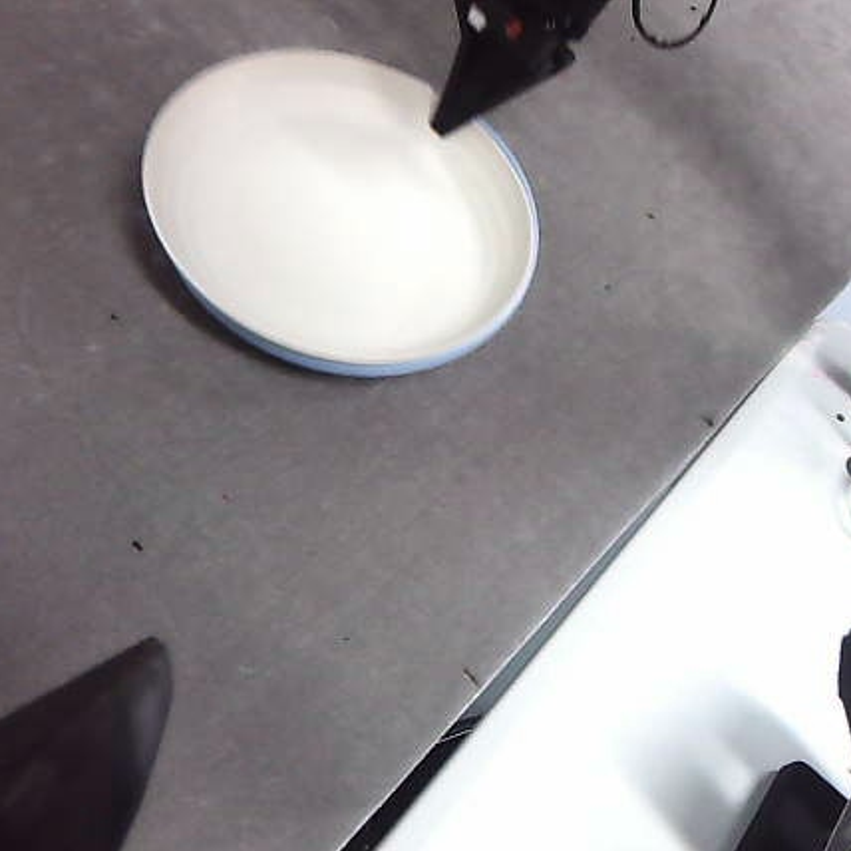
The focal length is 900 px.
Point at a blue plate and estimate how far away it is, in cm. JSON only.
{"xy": [335, 360], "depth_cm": 45.5}
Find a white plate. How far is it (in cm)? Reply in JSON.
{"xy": [327, 203], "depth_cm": 51.5}
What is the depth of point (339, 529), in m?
0.430
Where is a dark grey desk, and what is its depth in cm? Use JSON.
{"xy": [653, 203], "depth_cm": 62.8}
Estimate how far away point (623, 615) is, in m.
0.457
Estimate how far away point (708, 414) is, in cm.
54.7
